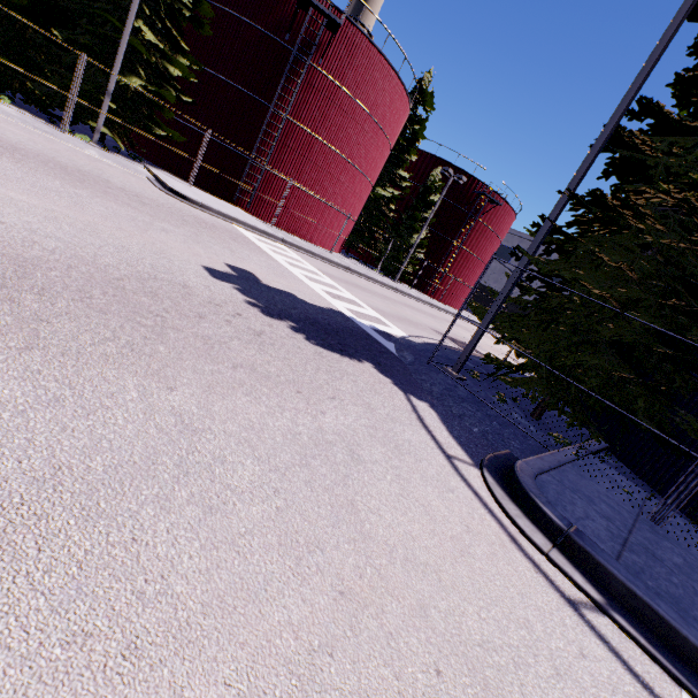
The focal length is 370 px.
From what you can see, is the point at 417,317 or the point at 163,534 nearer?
the point at 163,534

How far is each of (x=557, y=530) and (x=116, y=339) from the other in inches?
216

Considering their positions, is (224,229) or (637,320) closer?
(637,320)

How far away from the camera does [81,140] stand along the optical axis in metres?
15.8

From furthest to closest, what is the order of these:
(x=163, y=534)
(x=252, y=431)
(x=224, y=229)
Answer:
(x=224, y=229)
(x=252, y=431)
(x=163, y=534)

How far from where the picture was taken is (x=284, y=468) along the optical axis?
339 cm

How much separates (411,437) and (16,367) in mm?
4372

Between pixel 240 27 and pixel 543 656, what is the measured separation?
27185mm

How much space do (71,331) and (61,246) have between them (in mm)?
2565

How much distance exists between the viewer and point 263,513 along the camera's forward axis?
2.82m

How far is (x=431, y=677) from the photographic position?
231cm

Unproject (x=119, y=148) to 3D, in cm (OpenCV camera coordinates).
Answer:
(-1271, -1109, 2038)

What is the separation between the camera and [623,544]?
15.9 ft

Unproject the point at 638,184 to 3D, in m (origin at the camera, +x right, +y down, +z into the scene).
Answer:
(7.02, -3.98, 8.69)

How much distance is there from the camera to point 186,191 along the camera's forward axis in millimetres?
16617

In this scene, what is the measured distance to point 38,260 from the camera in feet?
15.3

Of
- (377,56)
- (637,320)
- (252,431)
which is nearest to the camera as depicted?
(252,431)

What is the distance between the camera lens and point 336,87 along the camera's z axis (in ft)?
71.4

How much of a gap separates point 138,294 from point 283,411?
278 centimetres

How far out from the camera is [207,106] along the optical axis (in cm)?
2101

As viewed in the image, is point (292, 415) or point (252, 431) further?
point (292, 415)

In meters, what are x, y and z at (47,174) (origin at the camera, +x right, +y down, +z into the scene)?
(-7.03, -4.09, 8.64)

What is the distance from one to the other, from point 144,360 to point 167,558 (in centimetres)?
225
